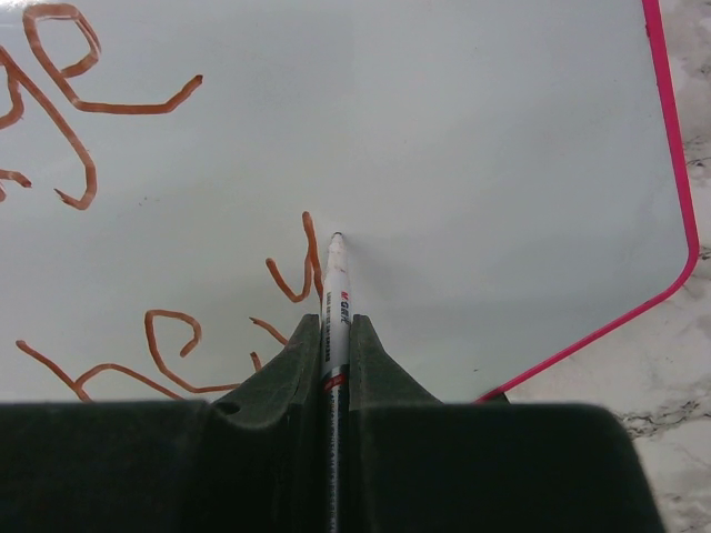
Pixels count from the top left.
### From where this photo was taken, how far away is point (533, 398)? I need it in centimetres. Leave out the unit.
27.9

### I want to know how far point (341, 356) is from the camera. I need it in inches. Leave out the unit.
4.0

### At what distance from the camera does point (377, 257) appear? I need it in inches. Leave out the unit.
7.6

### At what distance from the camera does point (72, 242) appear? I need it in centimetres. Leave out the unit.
16.6

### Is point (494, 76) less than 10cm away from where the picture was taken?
Nope.

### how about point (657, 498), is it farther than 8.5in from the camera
Yep.

